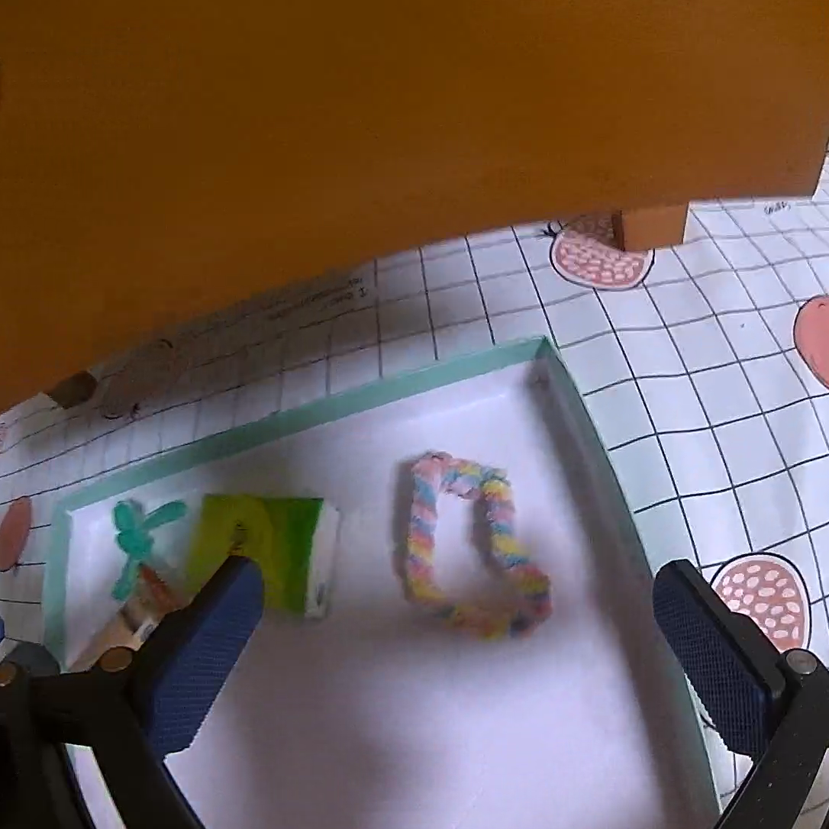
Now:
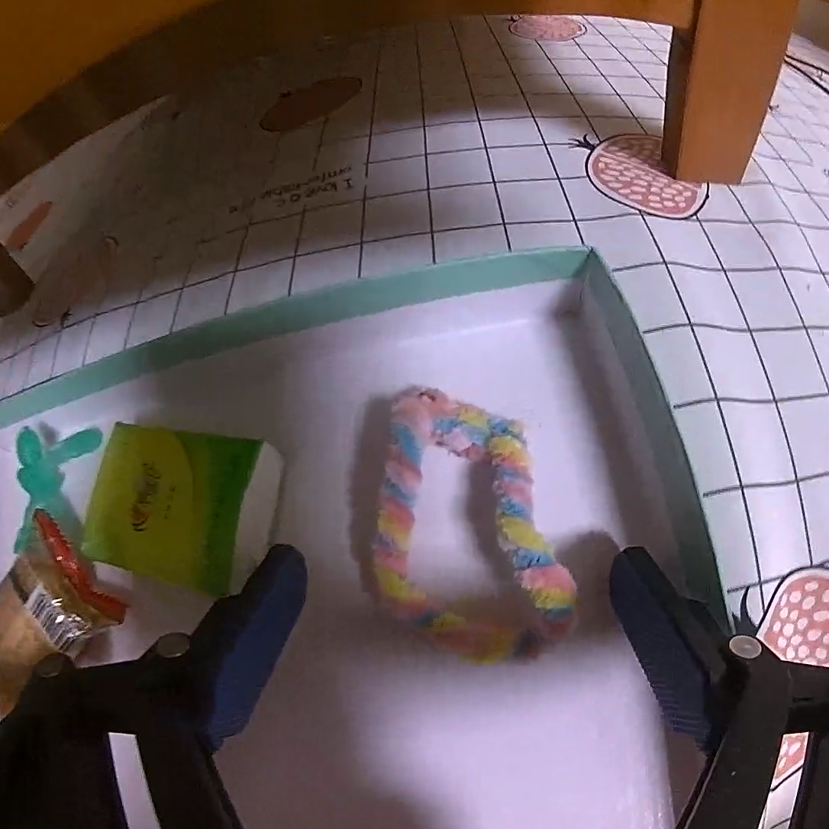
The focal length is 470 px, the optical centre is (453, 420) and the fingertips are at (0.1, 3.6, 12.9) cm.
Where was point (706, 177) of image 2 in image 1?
[651, 245]
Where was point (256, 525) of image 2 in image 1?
[322, 559]
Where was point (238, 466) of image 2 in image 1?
[307, 519]
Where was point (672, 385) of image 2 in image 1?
[609, 432]
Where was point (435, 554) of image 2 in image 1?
[451, 567]
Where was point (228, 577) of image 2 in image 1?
[305, 599]
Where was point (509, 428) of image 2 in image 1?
[496, 474]
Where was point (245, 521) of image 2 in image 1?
[314, 558]
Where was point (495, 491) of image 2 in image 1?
[488, 519]
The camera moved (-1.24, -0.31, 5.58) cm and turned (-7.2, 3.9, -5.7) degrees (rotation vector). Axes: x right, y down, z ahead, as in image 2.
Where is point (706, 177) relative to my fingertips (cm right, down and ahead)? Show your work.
Same point in image 1: (651, 245)
Lens distortion: too large to triangulate
Depth ≈ 18.1 cm
Right of the camera ≈ 12.3 cm
Down from the camera ≈ -11.8 cm
Offset = (right, down, depth) − fingertips = (12.3, -11.8, 18.1) − (0.1, 3.6, 12.9) = (12.2, -15.4, 5.2) cm
If I closed now, would that point be between the fingertips? no
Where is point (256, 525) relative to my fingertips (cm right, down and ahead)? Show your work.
Same point in image 1: (322, 559)
Lens distortion: significant, but it mostly cancels in the depth
With the camera's turn undone = (322, 559) rotated by (7.2, -3.9, 5.7) degrees = (281, 484)
Shift in y = 484 − 525 = -41 px
Pixels from centre = 484 − 420 = 64 px
Depth = (focal length × move down − pixels from centre × move ahead) / shift = (470 × (-0.31) − 64 × 5.58) / (-41) = (-145.7 − 357.12) / (-41) = -502.82 / (-41) = 12.3 cm
Right of the camera ≈ -5.6 cm
Down from the camera ≈ 3.0 cm
Offset = (right, down, depth) − fingertips = (-5.6, 3.0, 12.3) − (0.1, 3.6, 12.9) = (-5.7, -0.6, -0.6) cm
If I closed now, would that point be between the fingertips? no
